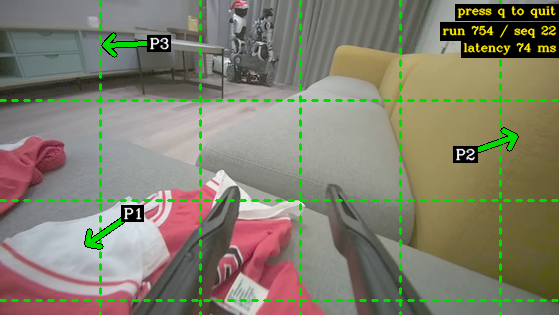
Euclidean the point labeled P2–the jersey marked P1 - 56.0 cm
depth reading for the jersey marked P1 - 20.3 cm
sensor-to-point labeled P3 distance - 178.5 cm
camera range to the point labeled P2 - 30.3 cm
